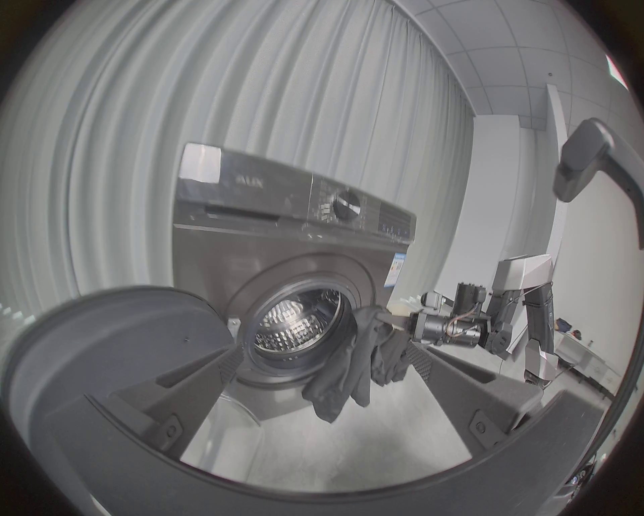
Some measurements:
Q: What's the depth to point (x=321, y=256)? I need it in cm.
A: 37.6 cm
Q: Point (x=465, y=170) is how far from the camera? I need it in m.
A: 1.686 m
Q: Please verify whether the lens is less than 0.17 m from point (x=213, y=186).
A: no
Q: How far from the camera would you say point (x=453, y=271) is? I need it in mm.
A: 2059 mm
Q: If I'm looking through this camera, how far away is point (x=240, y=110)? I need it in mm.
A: 564 mm
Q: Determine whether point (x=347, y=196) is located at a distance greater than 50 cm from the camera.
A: no
